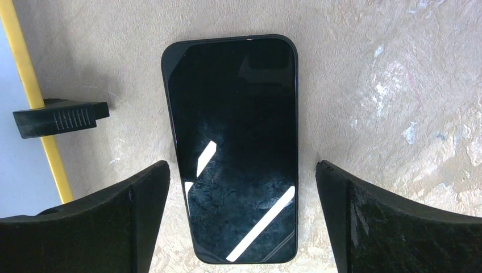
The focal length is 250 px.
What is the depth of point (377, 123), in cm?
14.1
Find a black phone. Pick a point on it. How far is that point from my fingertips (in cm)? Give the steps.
Where the fingertips would meet: at (242, 165), depth ≈ 15.0 cm
Black phone: at (229, 75), depth ≈ 13.2 cm
Ahead = object depth - fingertip depth = 13.2 - 15.0 = -1.8 cm
Right of the fingertips ≈ -0.7 cm
Down from the fingertips ≈ -5.0 cm
Total distance = √(ahead² + right² + down²) = √((-1.8)² + (-0.7)² + (-5.0)²) = 5.4 cm
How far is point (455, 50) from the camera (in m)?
0.12
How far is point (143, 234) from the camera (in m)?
0.11
